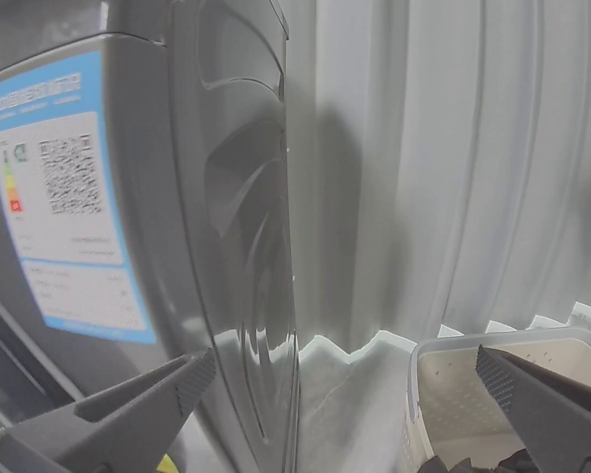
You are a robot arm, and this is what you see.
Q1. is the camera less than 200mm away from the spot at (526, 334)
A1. no

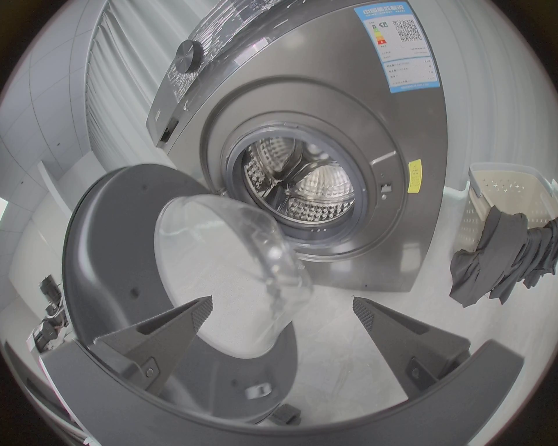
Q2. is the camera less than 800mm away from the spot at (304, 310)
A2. yes

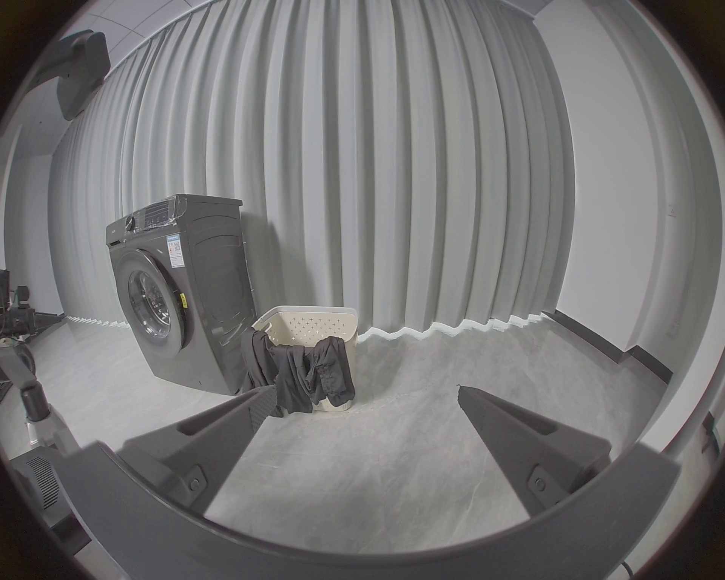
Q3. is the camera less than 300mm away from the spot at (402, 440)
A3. no

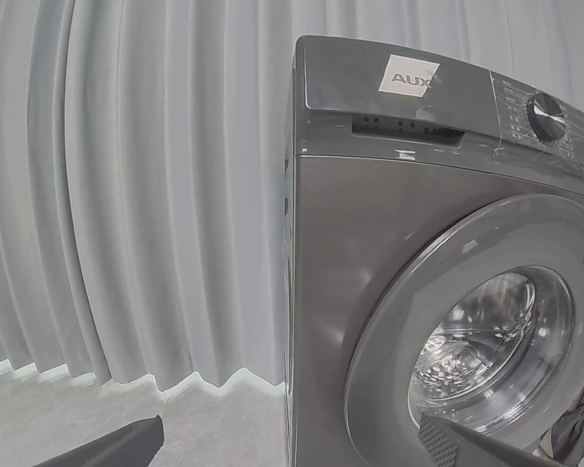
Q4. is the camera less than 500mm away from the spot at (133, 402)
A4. no

